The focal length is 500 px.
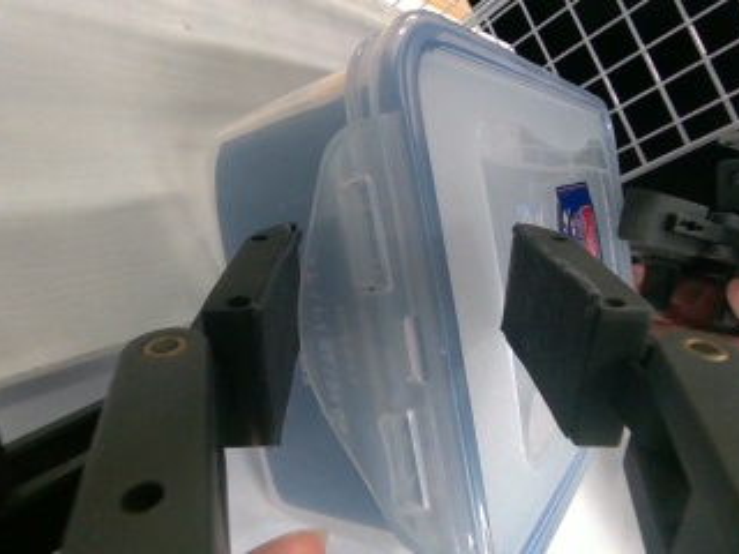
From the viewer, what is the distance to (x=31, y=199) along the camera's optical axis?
109 millimetres

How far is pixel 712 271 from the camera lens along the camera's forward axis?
0.819 feet

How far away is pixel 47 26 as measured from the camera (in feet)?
0.41

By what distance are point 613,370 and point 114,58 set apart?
0.476 feet

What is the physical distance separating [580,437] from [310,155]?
0.07 meters

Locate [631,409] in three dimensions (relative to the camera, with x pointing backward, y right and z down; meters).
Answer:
(-0.074, 0.039, 0.020)

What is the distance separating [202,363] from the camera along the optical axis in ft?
0.22

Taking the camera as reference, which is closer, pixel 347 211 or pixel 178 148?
pixel 347 211

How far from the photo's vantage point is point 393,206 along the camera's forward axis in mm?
92

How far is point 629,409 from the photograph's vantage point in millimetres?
74

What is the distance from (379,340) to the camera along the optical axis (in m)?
0.10

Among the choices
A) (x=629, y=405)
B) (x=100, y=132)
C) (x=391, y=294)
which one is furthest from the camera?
(x=100, y=132)

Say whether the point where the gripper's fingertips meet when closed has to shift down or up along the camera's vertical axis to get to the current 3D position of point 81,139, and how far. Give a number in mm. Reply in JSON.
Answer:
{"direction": "up", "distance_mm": 36}

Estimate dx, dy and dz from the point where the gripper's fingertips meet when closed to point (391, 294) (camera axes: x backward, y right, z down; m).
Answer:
(0.016, -0.006, 0.001)

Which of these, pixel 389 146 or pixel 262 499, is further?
pixel 262 499

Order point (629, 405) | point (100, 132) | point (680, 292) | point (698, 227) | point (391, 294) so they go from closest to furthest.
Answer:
point (629, 405), point (391, 294), point (100, 132), point (698, 227), point (680, 292)

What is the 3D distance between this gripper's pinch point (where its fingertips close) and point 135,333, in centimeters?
6.6

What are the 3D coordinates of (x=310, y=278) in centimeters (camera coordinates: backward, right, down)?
(-10.8, -1.3, 0.0)

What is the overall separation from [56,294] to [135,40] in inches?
3.28

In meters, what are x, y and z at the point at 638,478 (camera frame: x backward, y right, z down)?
(-0.070, 0.038, 0.028)

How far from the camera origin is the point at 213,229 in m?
0.14

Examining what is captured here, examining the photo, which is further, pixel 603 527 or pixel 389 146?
pixel 603 527

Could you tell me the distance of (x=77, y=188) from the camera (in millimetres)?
118

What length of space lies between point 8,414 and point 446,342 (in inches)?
3.59

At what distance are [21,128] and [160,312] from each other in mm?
51

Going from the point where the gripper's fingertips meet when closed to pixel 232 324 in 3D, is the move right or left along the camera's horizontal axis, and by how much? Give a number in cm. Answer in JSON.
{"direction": "left", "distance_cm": 3.1}

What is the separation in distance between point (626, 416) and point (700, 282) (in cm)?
24.0
